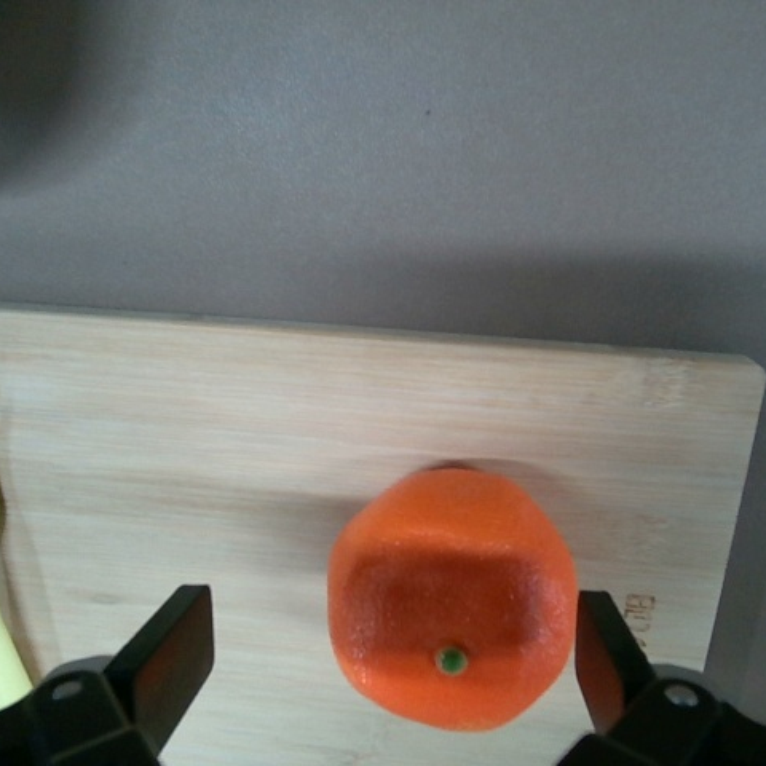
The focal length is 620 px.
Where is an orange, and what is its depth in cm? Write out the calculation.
Location: (454, 599)
Opposite edges: (453, 468), (453, 730)
Size in pixels = 730 - 468 = 262 px
Actual size ≈ 7.4 cm
Distance from the camera = focal length * actual size / size in pixels = 620 * 7.4 / 262 = 17.5 cm
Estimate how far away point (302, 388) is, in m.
0.203
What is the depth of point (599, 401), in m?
0.198
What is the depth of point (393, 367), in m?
0.200
